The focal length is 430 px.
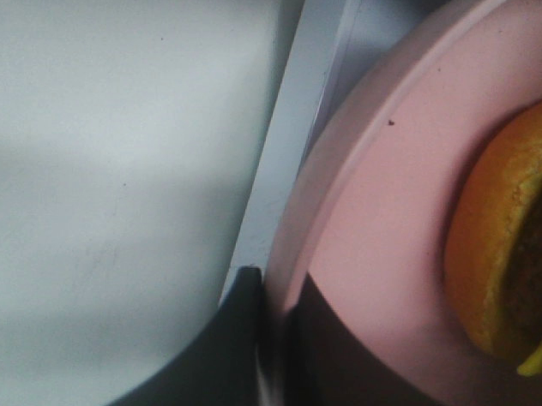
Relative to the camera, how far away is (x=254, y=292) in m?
0.10

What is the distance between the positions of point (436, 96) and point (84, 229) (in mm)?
143

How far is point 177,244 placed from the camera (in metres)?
0.21

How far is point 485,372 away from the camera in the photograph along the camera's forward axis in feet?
0.53

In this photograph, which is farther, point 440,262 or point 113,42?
point 113,42

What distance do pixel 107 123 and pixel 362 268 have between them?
0.12m

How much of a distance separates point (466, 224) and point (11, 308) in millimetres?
170

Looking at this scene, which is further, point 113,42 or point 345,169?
point 113,42

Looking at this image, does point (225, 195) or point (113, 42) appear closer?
point (113, 42)

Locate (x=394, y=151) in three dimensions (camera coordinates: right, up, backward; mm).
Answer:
(35, 15, -123)

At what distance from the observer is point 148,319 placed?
0.21 metres

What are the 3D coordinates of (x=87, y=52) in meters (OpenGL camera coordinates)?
(-0.071, 0.058, -0.165)

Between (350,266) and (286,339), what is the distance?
42mm

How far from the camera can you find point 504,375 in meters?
0.16

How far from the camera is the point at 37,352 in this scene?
17.9 centimetres

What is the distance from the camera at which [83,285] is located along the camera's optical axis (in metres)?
0.18

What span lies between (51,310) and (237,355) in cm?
13.5

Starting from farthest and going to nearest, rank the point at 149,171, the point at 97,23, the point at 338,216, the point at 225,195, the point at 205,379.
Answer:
the point at 225,195 > the point at 149,171 > the point at 97,23 > the point at 338,216 > the point at 205,379

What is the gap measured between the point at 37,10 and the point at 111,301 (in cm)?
12.1

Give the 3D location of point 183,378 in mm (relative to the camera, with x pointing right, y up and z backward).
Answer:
(-13, -26, -66)

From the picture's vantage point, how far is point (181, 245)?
0.21 m

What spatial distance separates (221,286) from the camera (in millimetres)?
231

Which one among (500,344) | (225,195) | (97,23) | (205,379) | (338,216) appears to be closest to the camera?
(205,379)
